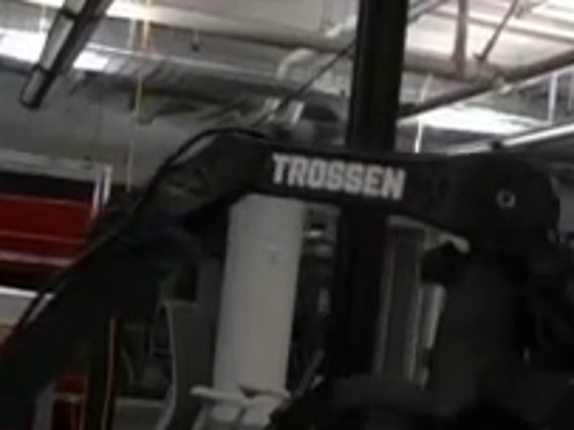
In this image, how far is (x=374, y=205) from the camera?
632mm

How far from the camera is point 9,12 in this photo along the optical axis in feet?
15.628

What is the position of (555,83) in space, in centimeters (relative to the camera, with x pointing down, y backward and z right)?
(-68.7, -531.4, 142.0)

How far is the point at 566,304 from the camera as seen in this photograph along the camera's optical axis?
59.9 centimetres

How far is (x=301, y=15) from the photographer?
5029 mm

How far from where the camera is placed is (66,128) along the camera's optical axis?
203.14 inches

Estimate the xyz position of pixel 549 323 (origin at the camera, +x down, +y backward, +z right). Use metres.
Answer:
(0.070, -0.599, 0.163)

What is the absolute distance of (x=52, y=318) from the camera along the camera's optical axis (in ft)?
2.130

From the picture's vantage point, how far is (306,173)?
2.100 ft

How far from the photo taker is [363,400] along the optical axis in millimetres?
528

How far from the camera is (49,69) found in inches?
191.38
